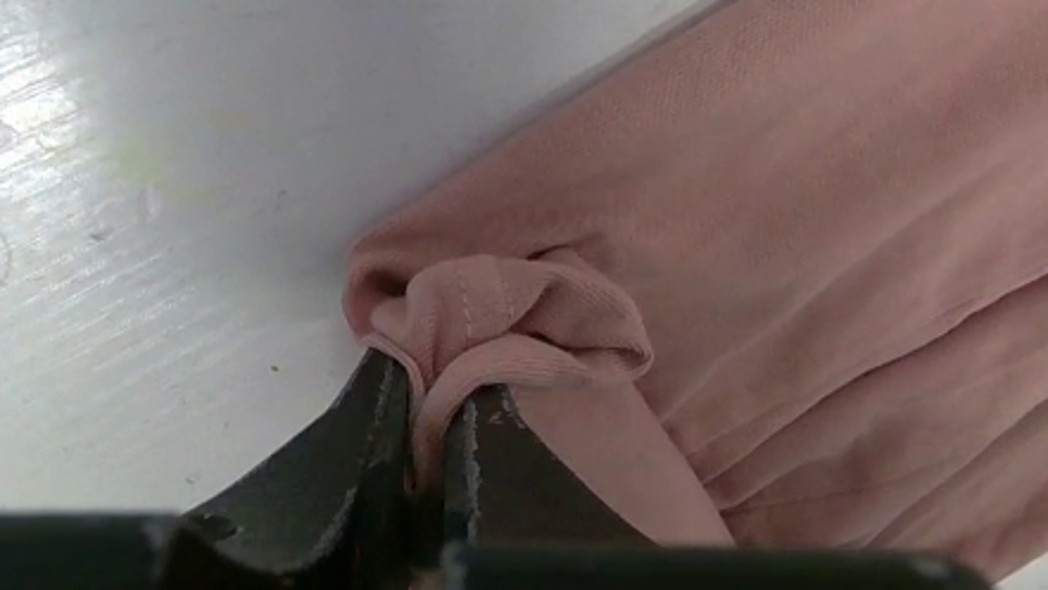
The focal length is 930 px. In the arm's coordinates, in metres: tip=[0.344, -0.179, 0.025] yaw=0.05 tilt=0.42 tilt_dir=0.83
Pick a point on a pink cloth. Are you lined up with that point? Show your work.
Pink cloth: pixel (875, 265)
Going straight down, the gripper lands at: (418, 302)
Error right in the picture ≈ 0.089 m
Error up in the picture ≈ -0.004 m
Picture right, in the arm's axes = (cos(yaw), sin(yaw)) = (cos(0.05), sin(0.05)) = (0.999, 0.050)
Picture up, in the arm's axes = (-sin(yaw), cos(yaw)) = (-0.050, 0.999)
Move = error right · picture right + error up · picture up = 0.089 · (0.999, 0.050) + (-0.004) · (-0.050, 0.999) = (0.089, 0.000) m
Target = tip + move = (0.344, -0.179) + (0.089, 0.000) = (0.433, -0.179) m
Distance to move = √(0.089² + 0.000²) = 0.089 m
Lined up (within 0.02 m)? 0.089 ≥ 0.02, so no
